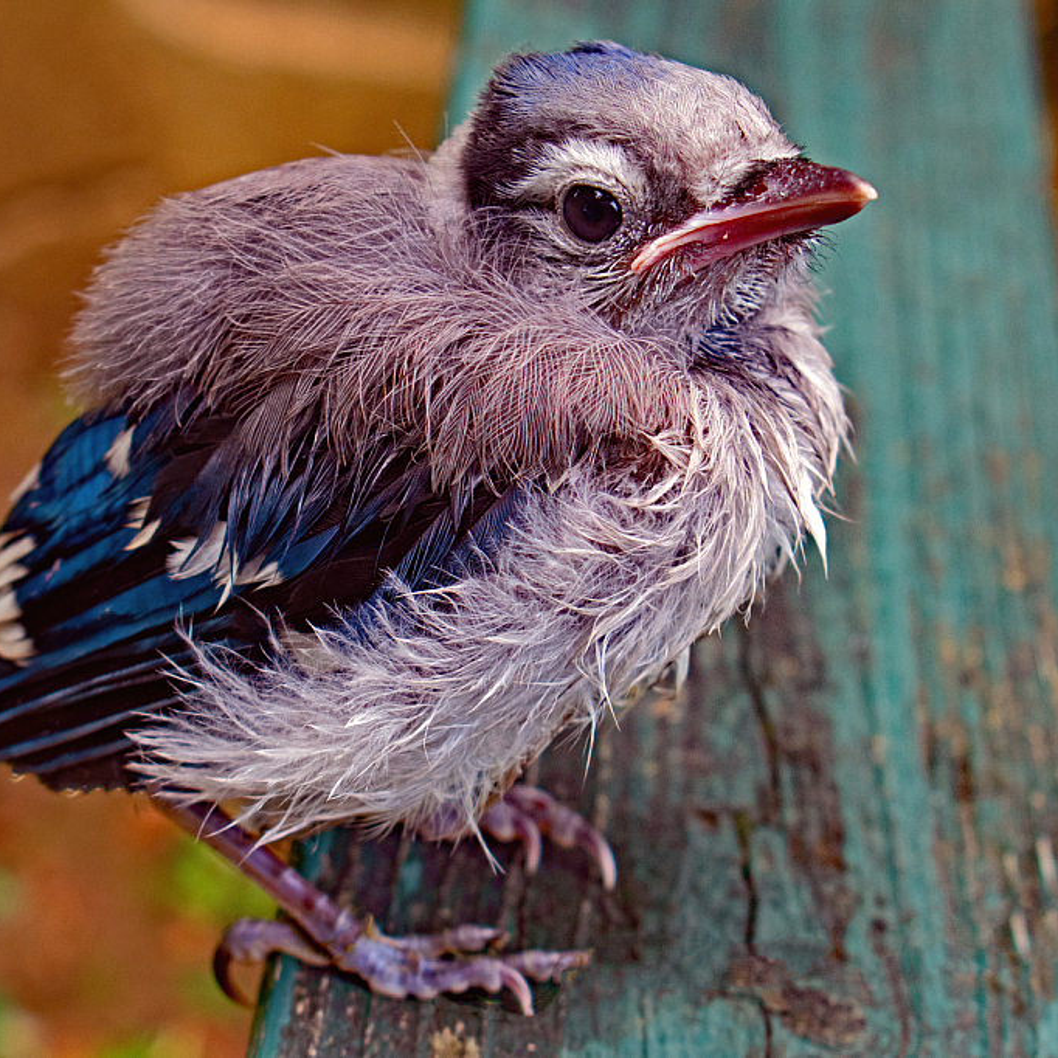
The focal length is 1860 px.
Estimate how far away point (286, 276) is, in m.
0.175
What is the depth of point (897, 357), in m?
0.234
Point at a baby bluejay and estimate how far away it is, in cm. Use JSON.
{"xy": [408, 480], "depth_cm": 16.8}
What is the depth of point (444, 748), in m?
0.173
